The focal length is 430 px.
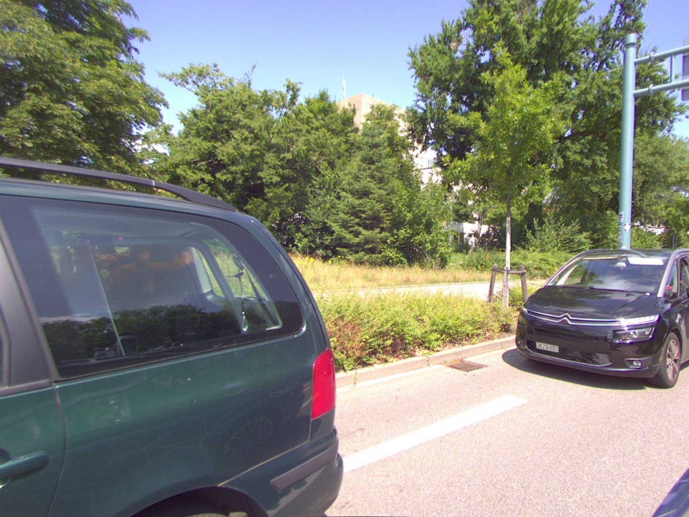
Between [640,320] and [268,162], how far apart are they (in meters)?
19.5

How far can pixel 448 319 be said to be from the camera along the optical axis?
258 inches

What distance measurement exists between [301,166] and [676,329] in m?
21.6

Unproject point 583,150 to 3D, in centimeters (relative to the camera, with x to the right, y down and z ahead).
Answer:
(1325, -574, 2302)

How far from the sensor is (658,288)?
5013mm

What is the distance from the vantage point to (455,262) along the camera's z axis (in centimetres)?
2207

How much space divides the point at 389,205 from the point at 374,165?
6.41 ft

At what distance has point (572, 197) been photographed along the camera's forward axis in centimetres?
3666

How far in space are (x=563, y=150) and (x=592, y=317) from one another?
21.3m

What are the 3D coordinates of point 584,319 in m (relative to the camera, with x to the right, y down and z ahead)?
(2.85, 0.69, 4.95)

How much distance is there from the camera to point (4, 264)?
1.26m

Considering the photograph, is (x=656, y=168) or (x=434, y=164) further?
(x=656, y=168)

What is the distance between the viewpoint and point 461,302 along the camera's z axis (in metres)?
7.68

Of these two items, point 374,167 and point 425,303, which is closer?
point 425,303

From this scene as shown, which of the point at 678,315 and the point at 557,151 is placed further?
the point at 557,151

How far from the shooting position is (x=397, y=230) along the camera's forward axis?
19.6 m

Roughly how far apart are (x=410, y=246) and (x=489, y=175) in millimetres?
10876

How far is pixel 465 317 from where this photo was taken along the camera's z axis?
260 inches

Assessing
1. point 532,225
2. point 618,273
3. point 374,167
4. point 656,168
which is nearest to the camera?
point 618,273

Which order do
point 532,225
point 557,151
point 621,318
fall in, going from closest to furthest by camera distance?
point 621,318 < point 557,151 < point 532,225

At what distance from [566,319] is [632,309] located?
705 mm

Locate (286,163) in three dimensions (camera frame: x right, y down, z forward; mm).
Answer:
(-3116, -4959, 23444)

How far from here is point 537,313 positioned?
17.5 ft
